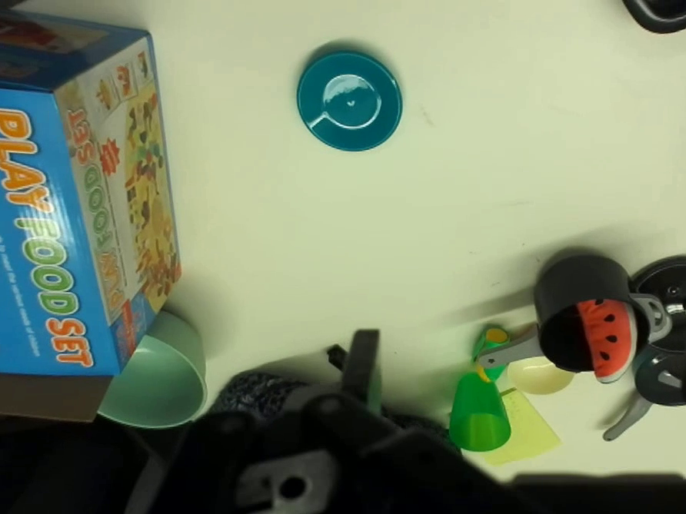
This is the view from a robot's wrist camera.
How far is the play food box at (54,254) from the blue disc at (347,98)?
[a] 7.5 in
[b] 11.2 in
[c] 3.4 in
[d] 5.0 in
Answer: [b]
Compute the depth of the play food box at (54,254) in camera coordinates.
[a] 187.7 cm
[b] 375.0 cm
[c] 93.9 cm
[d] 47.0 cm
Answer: [d]
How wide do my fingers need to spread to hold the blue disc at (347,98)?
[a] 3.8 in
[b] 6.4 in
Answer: [a]
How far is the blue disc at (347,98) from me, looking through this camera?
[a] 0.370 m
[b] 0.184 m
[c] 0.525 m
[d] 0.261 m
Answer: [c]
